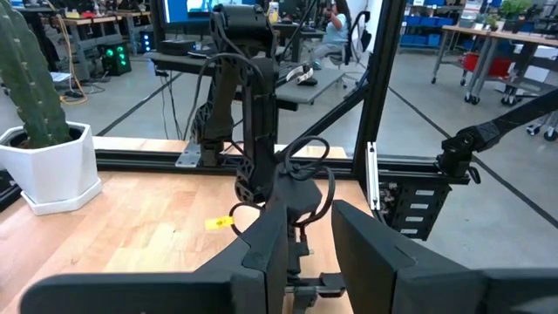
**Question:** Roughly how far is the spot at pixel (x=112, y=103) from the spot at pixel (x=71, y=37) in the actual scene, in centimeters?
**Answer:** 136.1 cm.

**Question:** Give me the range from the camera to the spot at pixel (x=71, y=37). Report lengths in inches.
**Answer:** 151.9 in.

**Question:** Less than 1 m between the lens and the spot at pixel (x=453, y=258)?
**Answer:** No.

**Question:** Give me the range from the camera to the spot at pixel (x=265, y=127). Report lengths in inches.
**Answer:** 16.1 in.

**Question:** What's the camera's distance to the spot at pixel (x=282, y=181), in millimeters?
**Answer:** 396 mm.

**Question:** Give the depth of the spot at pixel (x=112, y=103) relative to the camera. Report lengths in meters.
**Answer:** 3.436 m.

